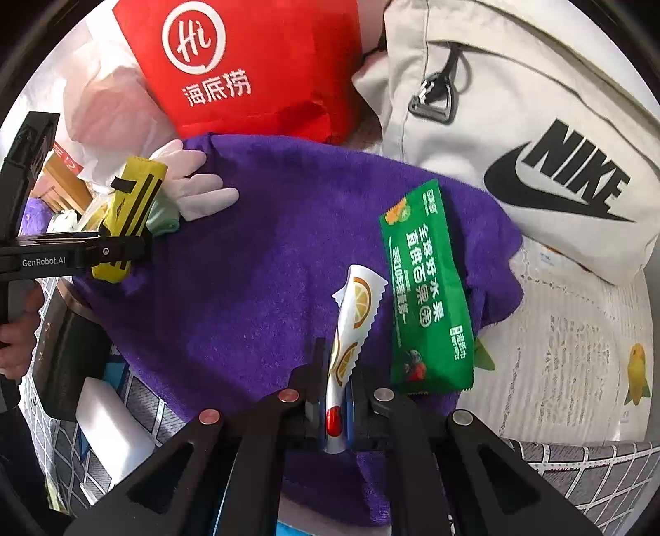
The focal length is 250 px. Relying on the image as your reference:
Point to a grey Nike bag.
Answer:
[536,124]

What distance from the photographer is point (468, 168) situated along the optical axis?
0.144 m

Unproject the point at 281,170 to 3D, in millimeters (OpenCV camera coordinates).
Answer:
(-48, -98, 207)

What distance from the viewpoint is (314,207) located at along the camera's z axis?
191mm

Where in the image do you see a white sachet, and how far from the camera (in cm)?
(355, 313), 9.4 cm

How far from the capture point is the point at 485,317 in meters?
0.117

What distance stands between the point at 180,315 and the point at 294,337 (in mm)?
93

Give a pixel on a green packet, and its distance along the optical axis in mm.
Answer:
(425, 297), 125 mm

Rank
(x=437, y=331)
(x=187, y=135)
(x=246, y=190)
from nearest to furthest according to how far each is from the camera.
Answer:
(x=437, y=331) < (x=246, y=190) < (x=187, y=135)

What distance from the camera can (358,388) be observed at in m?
0.085

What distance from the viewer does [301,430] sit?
6.9 cm

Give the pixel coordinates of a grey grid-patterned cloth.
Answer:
(598,474)

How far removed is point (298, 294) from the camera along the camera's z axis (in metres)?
0.161

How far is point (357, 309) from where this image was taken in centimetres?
9.5

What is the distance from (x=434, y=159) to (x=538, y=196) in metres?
0.079

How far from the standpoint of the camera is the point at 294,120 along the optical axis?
0.637ft

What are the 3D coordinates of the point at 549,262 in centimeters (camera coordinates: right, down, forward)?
(17.4, -1.5, 15.2)

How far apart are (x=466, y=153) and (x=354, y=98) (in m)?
0.135

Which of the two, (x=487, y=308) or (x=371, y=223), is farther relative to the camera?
(x=371, y=223)

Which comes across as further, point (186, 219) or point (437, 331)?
point (186, 219)

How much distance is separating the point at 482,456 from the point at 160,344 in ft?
0.648
